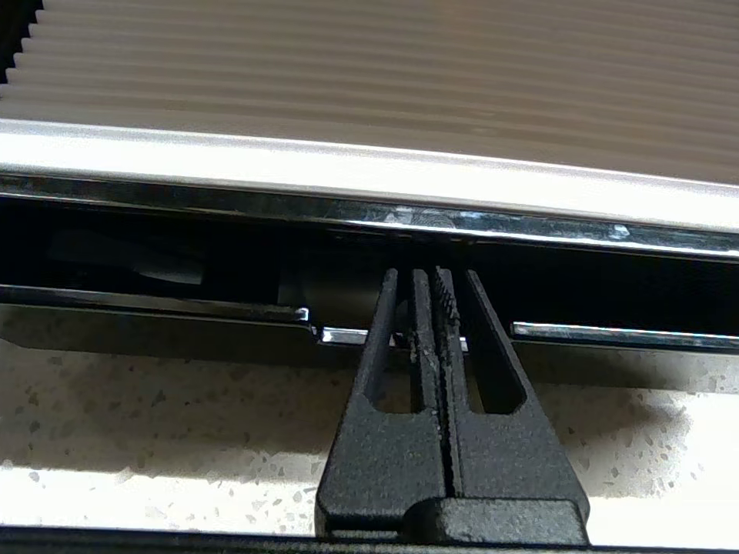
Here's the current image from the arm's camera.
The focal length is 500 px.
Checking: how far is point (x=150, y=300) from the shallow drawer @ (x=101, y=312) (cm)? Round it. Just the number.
1
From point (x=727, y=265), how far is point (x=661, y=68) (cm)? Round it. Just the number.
6
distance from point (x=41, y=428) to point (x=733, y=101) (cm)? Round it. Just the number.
21
